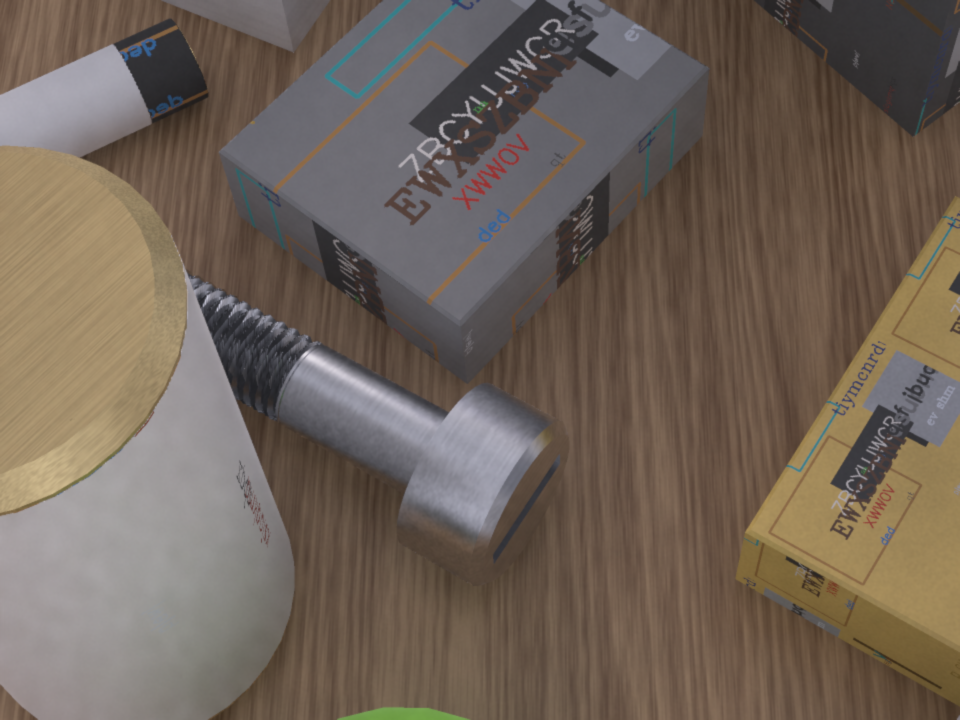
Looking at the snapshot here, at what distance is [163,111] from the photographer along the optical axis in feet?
1.377

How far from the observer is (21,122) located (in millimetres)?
407

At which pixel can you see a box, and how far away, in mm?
[466, 159], 386 mm

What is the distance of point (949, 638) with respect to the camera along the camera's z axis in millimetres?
329

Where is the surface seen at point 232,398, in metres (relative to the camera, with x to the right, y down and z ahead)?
(-0.043, 0.007, 0.306)

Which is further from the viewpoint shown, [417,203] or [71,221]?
[417,203]

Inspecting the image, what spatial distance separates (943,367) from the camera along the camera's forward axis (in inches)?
14.03

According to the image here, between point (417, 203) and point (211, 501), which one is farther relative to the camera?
point (417, 203)

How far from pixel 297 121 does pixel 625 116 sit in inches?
2.90

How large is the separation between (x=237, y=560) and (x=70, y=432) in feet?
0.233

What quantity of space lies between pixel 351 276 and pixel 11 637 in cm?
12.6

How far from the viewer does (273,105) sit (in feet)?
1.298

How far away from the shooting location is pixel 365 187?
384 millimetres

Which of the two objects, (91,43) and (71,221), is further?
(91,43)

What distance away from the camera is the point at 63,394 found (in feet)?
0.837

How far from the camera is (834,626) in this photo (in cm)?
35.4

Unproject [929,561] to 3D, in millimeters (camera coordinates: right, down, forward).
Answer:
(87, 39, 337)

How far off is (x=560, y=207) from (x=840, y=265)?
0.070 metres
